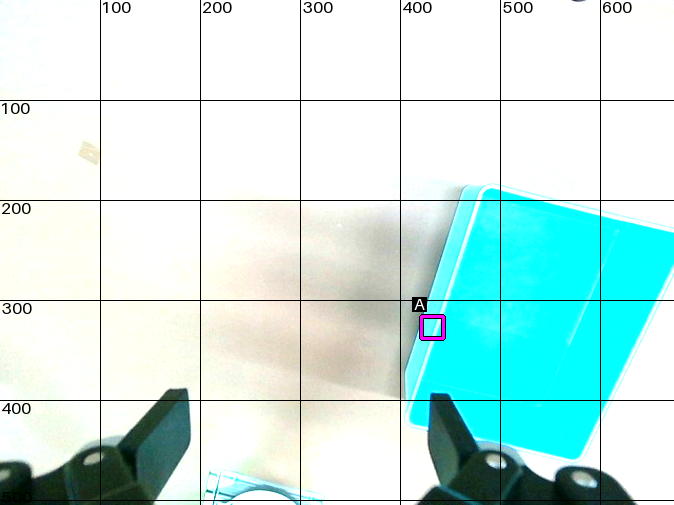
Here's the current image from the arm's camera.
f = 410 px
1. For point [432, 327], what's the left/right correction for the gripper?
0.127 m right
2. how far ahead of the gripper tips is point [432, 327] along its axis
0.326 m
